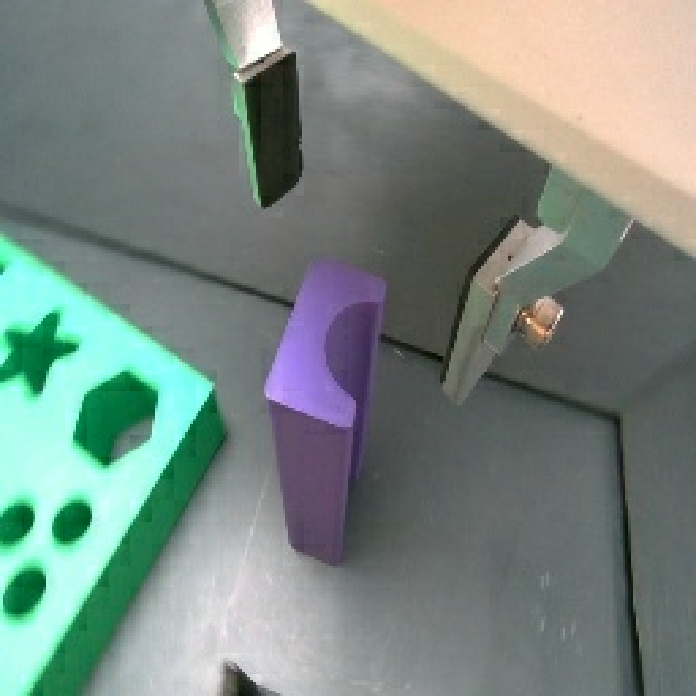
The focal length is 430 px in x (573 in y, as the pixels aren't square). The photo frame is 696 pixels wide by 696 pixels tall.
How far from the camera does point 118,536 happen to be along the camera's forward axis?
9.22 inches

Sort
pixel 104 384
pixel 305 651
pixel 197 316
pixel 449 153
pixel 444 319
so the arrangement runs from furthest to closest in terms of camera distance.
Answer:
pixel 197 316
pixel 444 319
pixel 449 153
pixel 104 384
pixel 305 651

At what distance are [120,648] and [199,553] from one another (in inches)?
2.30

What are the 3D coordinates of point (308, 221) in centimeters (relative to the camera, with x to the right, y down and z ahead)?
(-2.6, -7.8, 35.1)

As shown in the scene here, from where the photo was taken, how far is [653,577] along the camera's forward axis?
0.873ft

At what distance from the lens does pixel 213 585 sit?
0.891ft

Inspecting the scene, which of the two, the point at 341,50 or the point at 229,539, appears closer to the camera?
the point at 229,539

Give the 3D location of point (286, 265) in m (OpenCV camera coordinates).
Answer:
(-0.045, -0.053, 0.361)

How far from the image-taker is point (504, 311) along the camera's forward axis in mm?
108

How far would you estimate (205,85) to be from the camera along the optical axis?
1.151ft

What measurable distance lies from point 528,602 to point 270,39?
0.926 ft

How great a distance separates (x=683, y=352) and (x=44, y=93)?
0.55 m

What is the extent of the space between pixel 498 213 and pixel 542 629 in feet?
0.71

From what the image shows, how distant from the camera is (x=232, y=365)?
0.34 metres

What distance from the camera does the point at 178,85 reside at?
355 mm

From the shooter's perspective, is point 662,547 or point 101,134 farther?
point 101,134

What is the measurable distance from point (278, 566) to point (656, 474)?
26.3 cm

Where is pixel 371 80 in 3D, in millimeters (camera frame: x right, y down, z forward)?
(24, -154, 324)

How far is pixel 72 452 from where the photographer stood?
0.25 meters

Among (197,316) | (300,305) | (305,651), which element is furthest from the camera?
(197,316)

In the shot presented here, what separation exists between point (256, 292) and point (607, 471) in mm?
301

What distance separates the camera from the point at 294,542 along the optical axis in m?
0.27

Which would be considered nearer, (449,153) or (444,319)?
(449,153)
